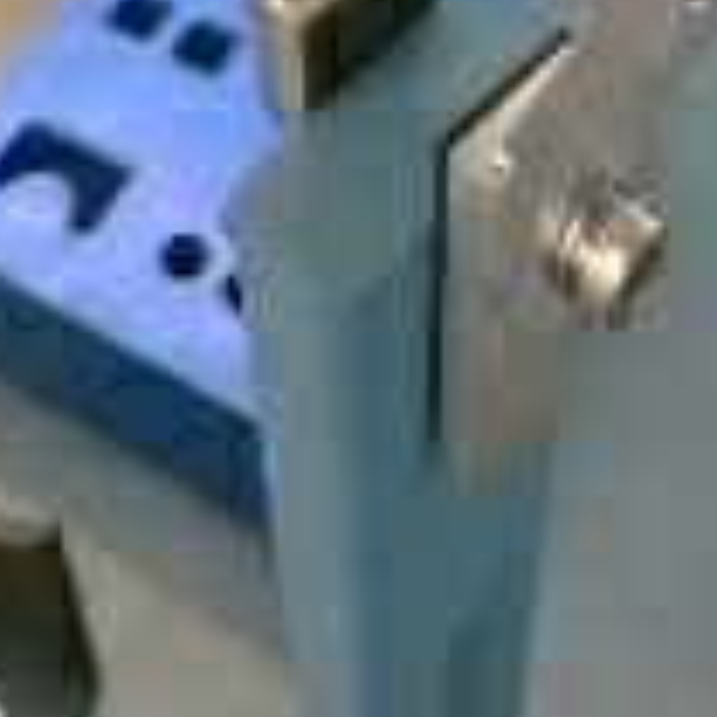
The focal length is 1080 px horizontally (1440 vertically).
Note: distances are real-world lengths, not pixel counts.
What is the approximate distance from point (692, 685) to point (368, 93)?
11.13 inches

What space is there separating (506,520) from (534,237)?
0.06 meters

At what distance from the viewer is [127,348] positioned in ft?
1.24

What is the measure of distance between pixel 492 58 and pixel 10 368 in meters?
0.33

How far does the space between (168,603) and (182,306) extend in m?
0.08

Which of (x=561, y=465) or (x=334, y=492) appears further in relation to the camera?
(x=561, y=465)

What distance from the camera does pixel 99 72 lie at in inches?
17.68

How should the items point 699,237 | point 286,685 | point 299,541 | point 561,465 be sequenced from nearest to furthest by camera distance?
1. point 299,541
2. point 286,685
3. point 561,465
4. point 699,237

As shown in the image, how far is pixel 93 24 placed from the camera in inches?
18.26

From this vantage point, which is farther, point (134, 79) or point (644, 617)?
point (134, 79)

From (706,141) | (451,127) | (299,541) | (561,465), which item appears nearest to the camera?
(451,127)

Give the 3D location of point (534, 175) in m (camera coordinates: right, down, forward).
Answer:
(0.020, -0.015, 0.124)

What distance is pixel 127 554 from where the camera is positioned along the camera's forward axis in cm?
39.4

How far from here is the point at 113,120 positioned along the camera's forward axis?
43.4 cm

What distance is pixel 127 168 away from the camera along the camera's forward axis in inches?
16.62

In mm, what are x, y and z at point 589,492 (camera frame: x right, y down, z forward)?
(89, 39, 412)

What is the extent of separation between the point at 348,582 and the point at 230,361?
22.4cm

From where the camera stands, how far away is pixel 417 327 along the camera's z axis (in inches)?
5.43

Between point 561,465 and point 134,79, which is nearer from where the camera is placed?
point 561,465

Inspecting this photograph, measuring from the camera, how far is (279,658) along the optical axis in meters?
0.37

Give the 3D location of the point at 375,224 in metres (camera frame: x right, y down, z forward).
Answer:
(0.002, -0.012, 0.131)

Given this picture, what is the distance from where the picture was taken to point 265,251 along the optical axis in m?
0.13
